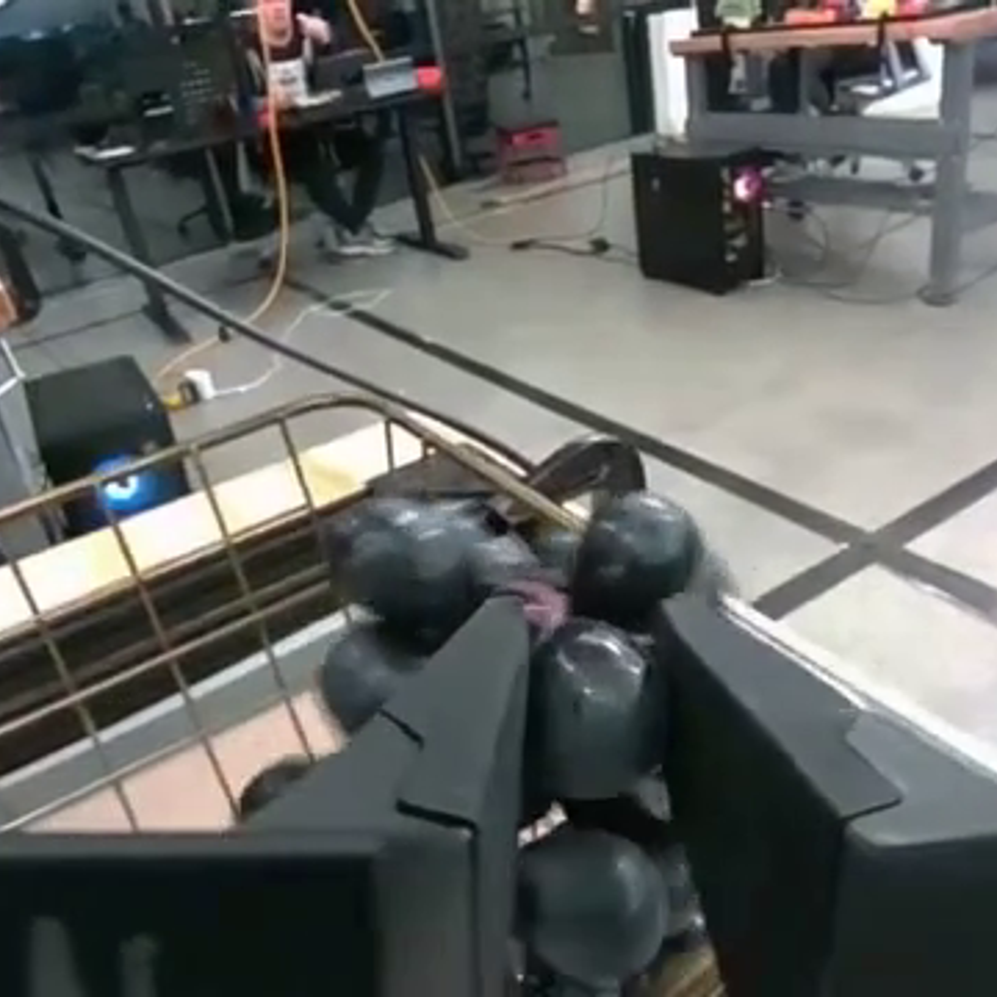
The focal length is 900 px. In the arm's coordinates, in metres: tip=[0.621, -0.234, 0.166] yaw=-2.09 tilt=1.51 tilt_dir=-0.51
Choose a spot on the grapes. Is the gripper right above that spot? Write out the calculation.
Grapes: at (599, 715)
Going straight down, the gripper lands at: (611, 641)
Error right in the picture ~ -0.003 m
Error up in the picture ~ -0.018 m
Picture right, in the arm's axes = (cos(yaw), sin(yaw)) = (cos(-2.09), sin(-2.09)) = (-0.496, -0.868)
Picture up, in the arm's axes = (-sin(yaw), cos(yaw)) = (0.868, -0.496)
Move = error right * picture right + error up * picture up = -0.003 * (-0.496, -0.868) + (-0.018) * (0.868, -0.496) = (-0.014, 0.012) m
New position = tip + move = (0.621, -0.234) + (-0.014, 0.012) = (0.607, -0.222) m
Distance to move = sqrt((-0.014)**2 + 0.012**2) = 0.018 m
Lined up (within 0.02 m)? 0.018 < 0.02, so yes
